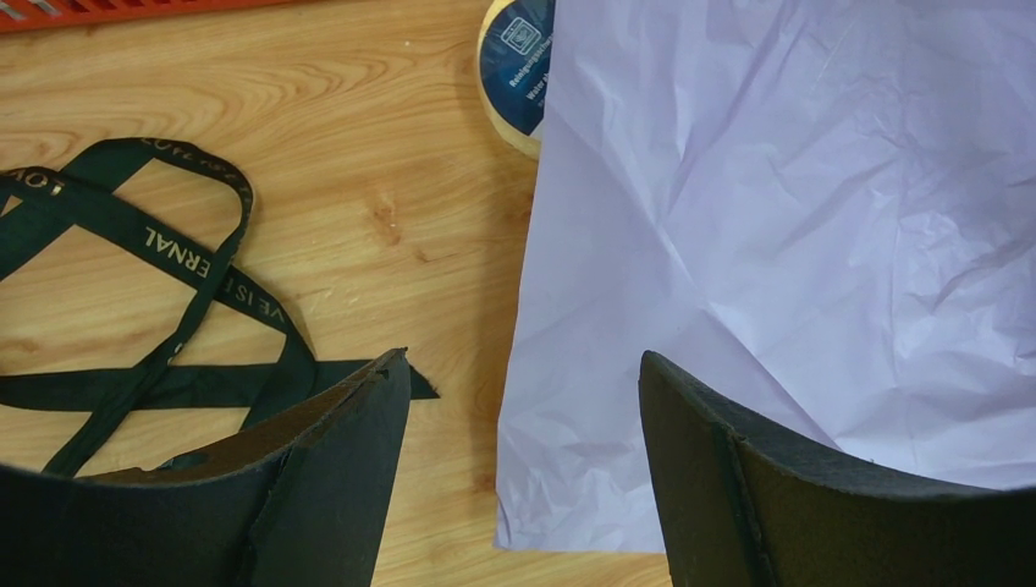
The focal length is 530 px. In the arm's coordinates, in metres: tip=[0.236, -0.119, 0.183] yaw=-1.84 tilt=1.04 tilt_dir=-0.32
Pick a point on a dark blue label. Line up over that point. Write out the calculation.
Dark blue label: pixel (519, 36)
Going straight down, the gripper lands at: (496, 368)
Gap right in the image ≈ 0.007 m
Gap up in the image ≈ 0.189 m
Image right, in the arm's axes = (cos(yaw), sin(yaw)) = (cos(-1.84), sin(-1.84)) = (-0.266, -0.964)
Image up, in the arm's axes = (-sin(yaw), cos(yaw)) = (0.964, -0.266)
Move = gap right × image right + gap up × image up = 0.007 × (-0.266, -0.964) + 0.189 × (0.964, -0.266) = (0.180, -0.057) m
Goal = tip + move = (0.236, -0.119) + (0.180, -0.057) = (0.416, -0.176) m
Distance to move = √(0.180² + (-0.057)²) = 0.189 m
Already lined up (within 0.02 m)? 0.189 ≥ 0.02, so no
